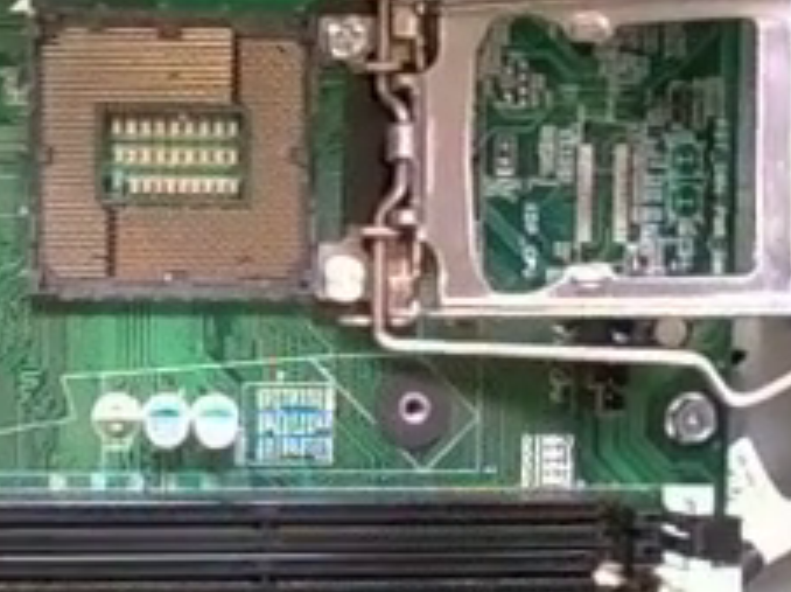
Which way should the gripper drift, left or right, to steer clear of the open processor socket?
Right.
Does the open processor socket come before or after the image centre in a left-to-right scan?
Before.
